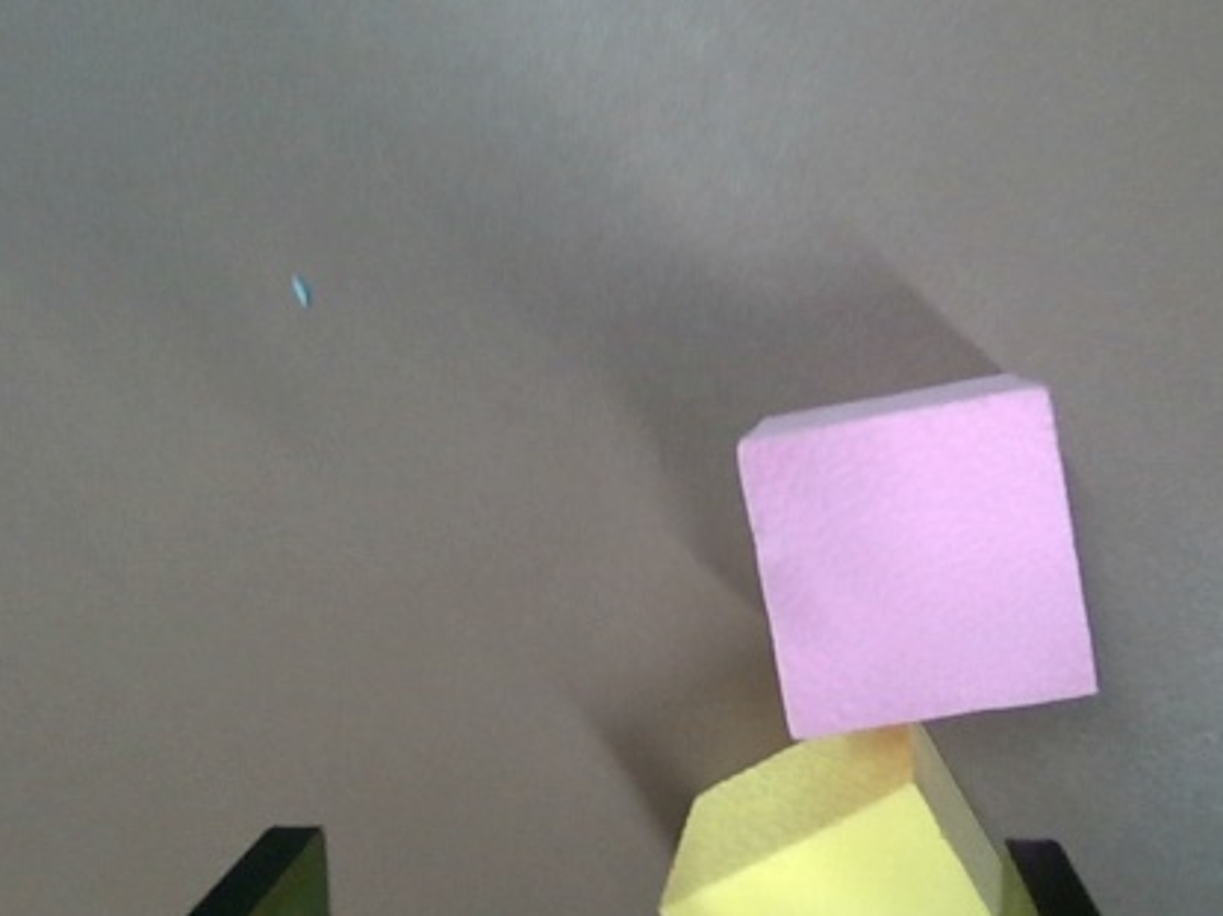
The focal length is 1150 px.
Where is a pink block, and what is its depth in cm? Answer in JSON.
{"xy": [915, 537], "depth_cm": 21.6}
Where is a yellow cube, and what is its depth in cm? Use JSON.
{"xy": [829, 899], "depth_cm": 23.0}
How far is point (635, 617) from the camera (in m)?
0.289
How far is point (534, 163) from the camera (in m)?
0.279
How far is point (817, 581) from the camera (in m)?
0.219
